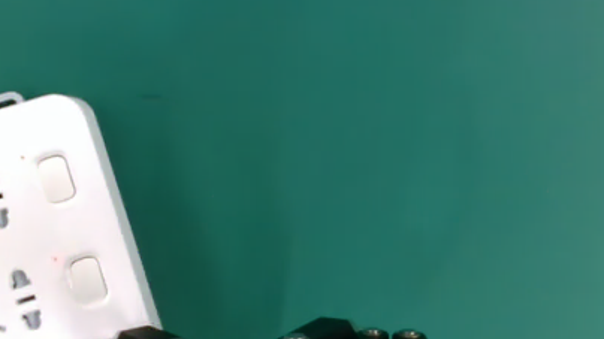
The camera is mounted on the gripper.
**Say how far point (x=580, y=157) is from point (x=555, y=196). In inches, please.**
0.8 in

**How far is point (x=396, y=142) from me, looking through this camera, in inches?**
11.9 in

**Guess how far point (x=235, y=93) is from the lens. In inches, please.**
11.5 in

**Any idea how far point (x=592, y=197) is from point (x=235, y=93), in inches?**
6.5 in

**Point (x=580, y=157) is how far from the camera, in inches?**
12.3 in

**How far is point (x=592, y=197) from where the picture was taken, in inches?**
12.4 in

